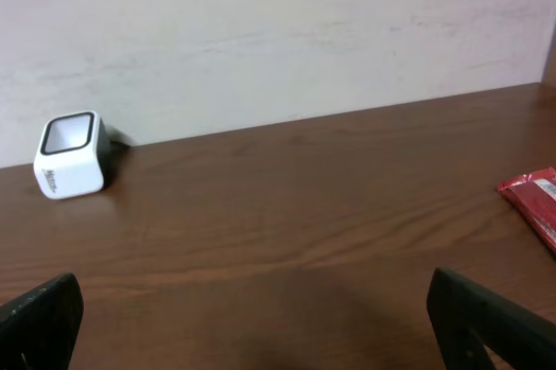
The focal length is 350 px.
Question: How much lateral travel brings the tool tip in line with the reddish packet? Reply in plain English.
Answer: The arm's lateral step to align the jaws with the reddish packet is 265 millimeters right.

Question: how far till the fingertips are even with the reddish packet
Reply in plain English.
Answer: The reddish packet lies ahead of the gripper tips, along the gripper axis, by 190 millimeters.

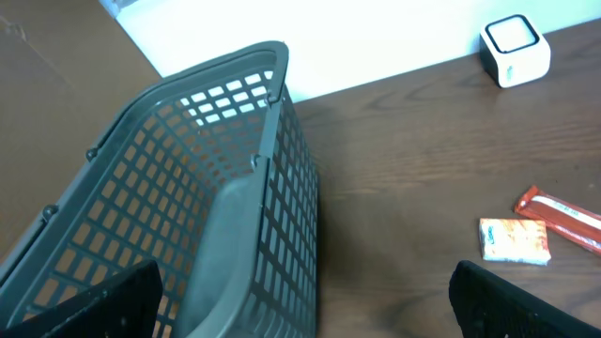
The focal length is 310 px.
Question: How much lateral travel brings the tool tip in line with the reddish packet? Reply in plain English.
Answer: The arm's lateral step to align the jaws with the reddish packet is 342 millimeters right.

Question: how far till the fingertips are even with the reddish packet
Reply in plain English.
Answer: The reddish packet lies ahead of the gripper tips, along the gripper axis, by 242 millimeters.

